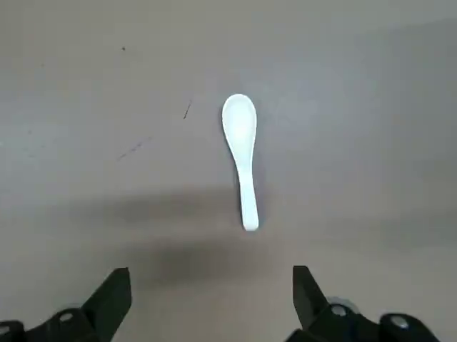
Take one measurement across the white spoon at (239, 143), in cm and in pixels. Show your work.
Real size ≈ 12.8 cm
Edge pixels: (238, 94), (241, 211)
Apparent size = √((241 − 238)² + (211 − 94)²) = 117 px
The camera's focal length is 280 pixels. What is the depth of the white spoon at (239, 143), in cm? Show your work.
Distance = focal length × real size / apparent size = 280 × 12.8 / 117 = 30.6 cm
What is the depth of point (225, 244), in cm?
31.5
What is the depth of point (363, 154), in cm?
30.7
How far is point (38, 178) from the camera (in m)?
0.312
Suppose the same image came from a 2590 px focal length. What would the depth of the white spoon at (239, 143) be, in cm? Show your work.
Distance = focal length × real size / apparent size = 2590 × 12.8 / 117 = 283.4 cm
